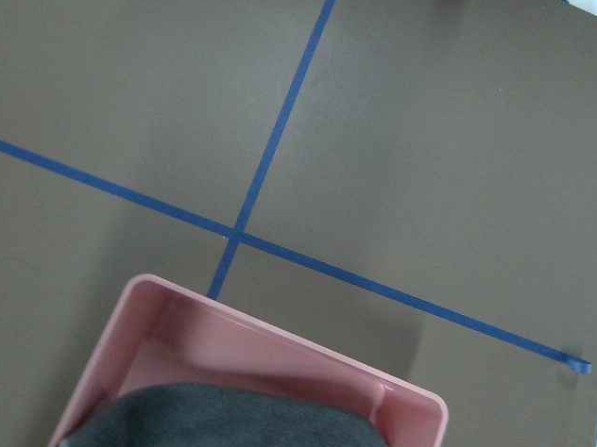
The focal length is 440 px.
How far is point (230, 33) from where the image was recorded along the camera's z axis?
0.455 meters

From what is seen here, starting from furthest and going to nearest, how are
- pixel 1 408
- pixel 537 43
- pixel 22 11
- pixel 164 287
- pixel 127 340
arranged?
pixel 537 43 → pixel 22 11 → pixel 1 408 → pixel 127 340 → pixel 164 287

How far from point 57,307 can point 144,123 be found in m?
0.189

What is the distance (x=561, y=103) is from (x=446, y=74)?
13.9 cm

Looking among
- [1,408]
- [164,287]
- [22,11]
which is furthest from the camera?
[22,11]

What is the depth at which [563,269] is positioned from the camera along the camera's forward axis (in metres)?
0.459

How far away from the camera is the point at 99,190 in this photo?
16.14 inches

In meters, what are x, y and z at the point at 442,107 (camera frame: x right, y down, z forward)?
(0.156, -0.127, 0.474)

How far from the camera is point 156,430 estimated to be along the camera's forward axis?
0.364 m

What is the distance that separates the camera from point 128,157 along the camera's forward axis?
419 mm

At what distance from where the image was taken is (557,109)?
492 mm

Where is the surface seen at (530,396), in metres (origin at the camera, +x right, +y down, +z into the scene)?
(0.228, 0.171, 0.429)

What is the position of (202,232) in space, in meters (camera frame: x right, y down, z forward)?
(-0.091, 0.009, 0.416)

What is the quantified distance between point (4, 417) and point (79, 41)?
13.92 inches

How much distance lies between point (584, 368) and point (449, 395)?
0.481 ft

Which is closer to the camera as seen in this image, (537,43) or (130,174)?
(130,174)

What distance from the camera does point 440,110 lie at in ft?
1.550

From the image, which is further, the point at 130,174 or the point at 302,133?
the point at 302,133

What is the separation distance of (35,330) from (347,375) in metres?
0.282

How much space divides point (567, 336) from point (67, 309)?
19.11 inches

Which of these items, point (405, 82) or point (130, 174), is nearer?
point (130, 174)

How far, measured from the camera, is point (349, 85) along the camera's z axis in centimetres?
46.3

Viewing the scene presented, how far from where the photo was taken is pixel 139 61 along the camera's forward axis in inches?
17.20
